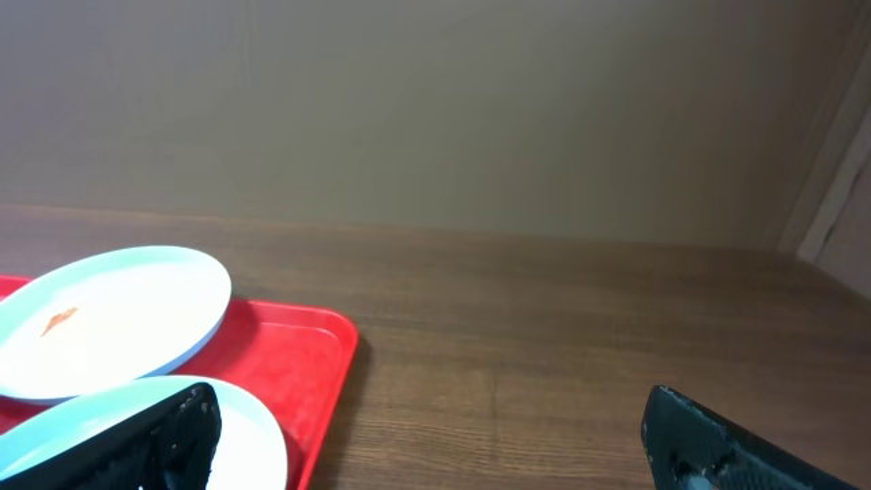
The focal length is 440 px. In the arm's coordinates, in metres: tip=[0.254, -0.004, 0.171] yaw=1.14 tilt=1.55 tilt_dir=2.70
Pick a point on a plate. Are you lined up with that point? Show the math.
Plate: pixel (113, 319)
Where the gripper would land if it went straight down: below the picture
Offset right in the picture ~ -0.270 m
Offset up in the picture ~ 0.248 m
Picture right, in the arm's axes = (cos(yaw), sin(yaw)) = (cos(1.14), sin(1.14)) = (0.418, 0.909)
Picture up, in the arm's axes = (-sin(yaw), cos(yaw)) = (-0.909, 0.418)
Move = offset right * picture right + offset up * picture up = -0.270 * (0.418, 0.909) + 0.248 * (-0.909, 0.418) = (-0.338, -0.142) m
New position = tip + move = (0.254, -0.004) + (-0.338, -0.142) = (-0.084, -0.146) m
Length of the move = sqrt((-0.338)**2 + (-0.142)**2) = 0.367 m
Lined up (within 0.02 m)? 0.367 >= 0.02, so no
